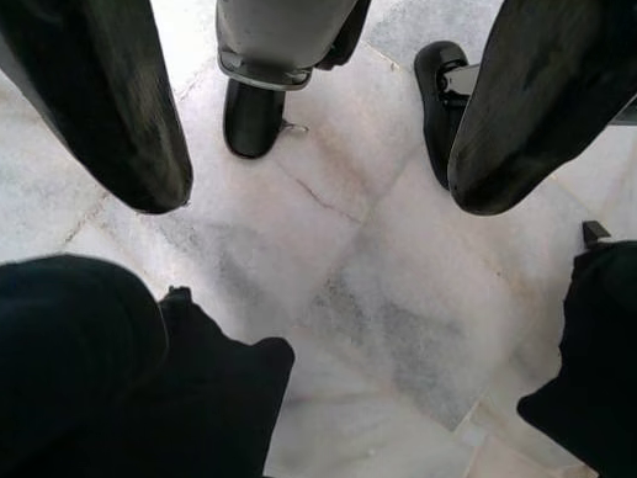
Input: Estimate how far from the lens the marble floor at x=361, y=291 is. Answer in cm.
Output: About 63.3cm
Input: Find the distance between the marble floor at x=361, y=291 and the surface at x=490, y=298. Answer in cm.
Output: About 17.7cm
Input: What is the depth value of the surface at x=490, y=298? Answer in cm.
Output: About 65.6cm
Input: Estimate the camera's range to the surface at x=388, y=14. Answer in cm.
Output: About 61.5cm
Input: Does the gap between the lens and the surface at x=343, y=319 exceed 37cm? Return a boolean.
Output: True
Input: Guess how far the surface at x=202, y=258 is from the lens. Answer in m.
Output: About 0.603m
